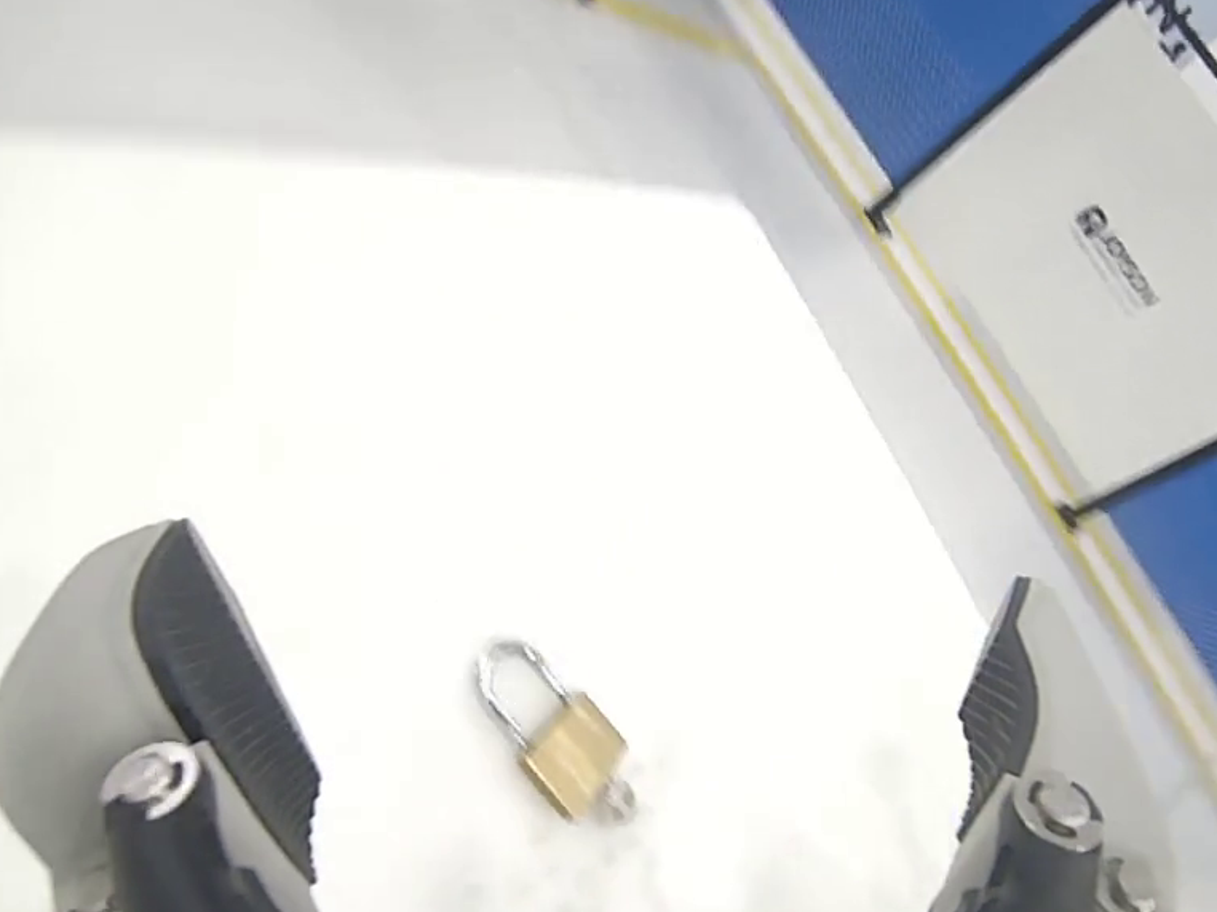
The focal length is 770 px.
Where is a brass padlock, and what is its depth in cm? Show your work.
Location: (572, 759)
Edges: (484, 650), (628, 819)
Size in pixels = √((628 − 484)² + (819 − 650)²) = 222 px
Actual size ≈ 9.9 cm
Depth = focal length × actual size ÷ size in pixels = 770 × 9.9 ÷ 222 = 34.3 cm
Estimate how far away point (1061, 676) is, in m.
0.100
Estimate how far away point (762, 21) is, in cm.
294.2
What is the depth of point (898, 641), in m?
0.548
